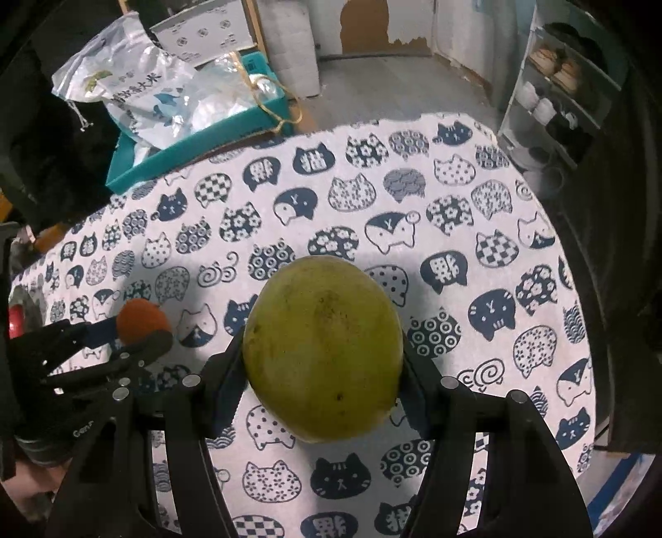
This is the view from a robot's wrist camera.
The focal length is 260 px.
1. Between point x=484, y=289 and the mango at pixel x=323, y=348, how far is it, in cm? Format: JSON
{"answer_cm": 15.4}
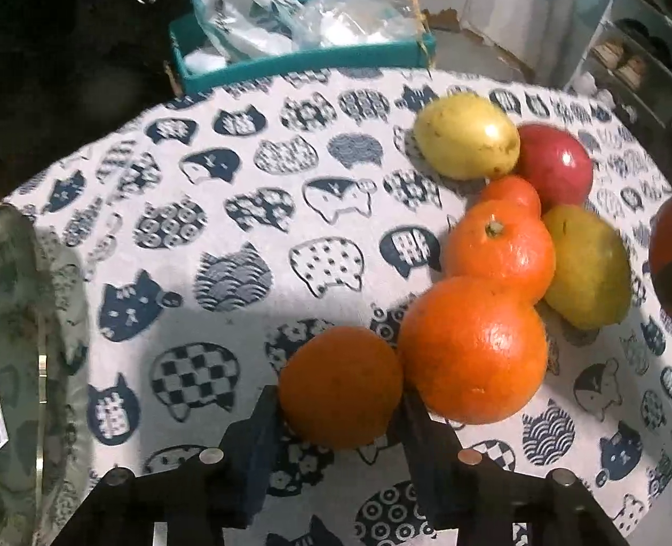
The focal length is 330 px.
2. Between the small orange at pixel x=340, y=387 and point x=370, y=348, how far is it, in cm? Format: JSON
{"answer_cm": 1.8}
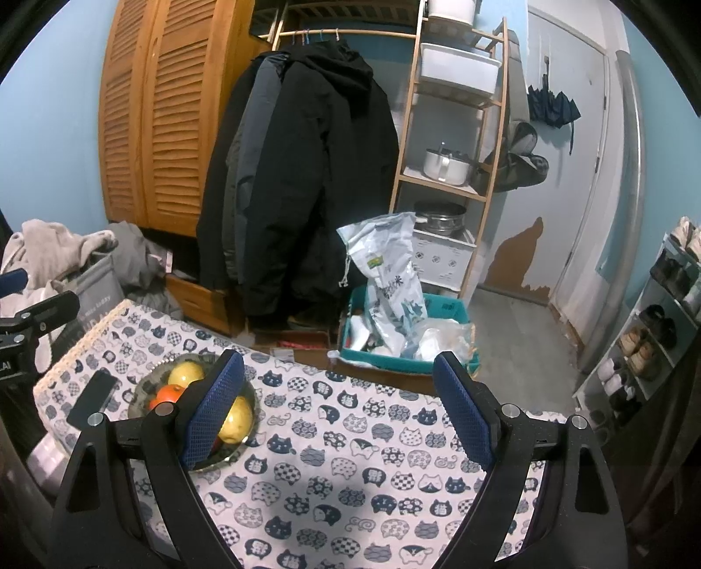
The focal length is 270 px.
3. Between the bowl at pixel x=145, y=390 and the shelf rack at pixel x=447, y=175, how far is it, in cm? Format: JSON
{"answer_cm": 92.9}
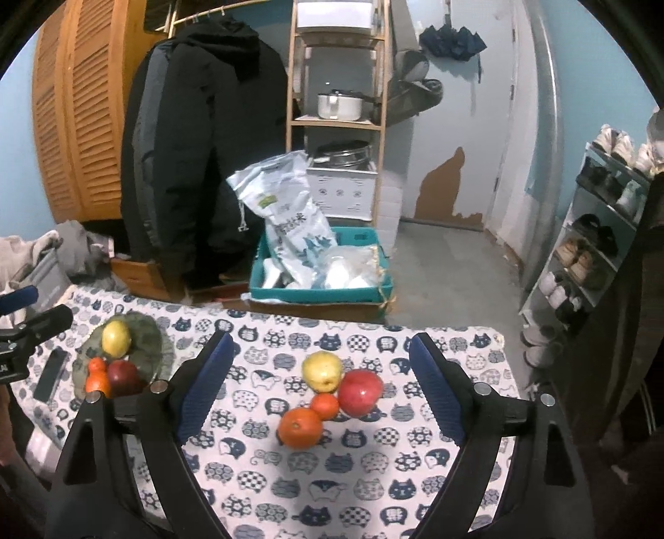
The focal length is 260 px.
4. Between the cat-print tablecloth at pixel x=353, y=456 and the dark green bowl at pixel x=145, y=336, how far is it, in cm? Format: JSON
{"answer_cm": 46.4}
